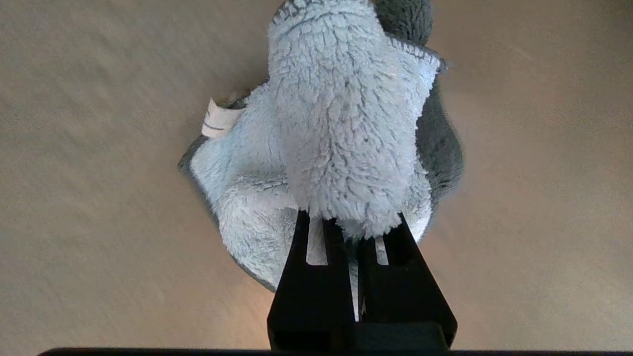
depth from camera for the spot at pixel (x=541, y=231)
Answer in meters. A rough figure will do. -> About 0.22 m.
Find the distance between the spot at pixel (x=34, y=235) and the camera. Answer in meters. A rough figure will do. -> About 0.18 m.
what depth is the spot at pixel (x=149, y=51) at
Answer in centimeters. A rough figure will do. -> About 18 cm.
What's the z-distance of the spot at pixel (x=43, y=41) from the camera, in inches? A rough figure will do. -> About 7 in.
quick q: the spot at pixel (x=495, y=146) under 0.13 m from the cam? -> No.
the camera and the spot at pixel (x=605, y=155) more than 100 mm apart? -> Yes.
